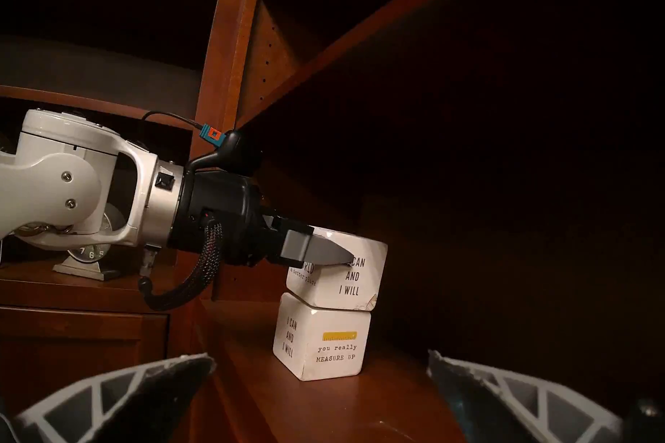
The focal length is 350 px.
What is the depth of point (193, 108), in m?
0.840
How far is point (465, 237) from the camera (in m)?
0.478
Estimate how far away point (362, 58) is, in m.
0.250
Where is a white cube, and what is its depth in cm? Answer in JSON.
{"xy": [318, 343], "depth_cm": 35.5}
